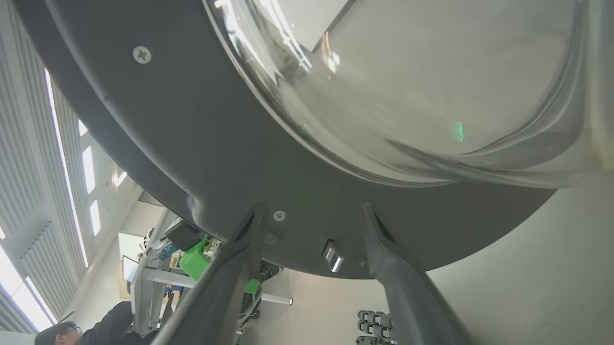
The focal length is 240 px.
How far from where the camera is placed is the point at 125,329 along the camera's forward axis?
3.265ft

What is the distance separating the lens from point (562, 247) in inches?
13.18

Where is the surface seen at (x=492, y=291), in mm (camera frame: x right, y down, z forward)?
(332, 211, 401)

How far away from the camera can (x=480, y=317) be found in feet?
1.318

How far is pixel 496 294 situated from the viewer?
0.394 metres

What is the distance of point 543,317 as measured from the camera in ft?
1.079

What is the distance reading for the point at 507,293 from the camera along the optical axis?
1.246 ft

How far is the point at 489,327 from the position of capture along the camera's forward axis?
38.4 cm

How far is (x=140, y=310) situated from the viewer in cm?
105.0

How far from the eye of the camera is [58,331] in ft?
3.124

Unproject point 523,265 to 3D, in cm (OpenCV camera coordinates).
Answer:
(36.3, 15.5, 37.3)
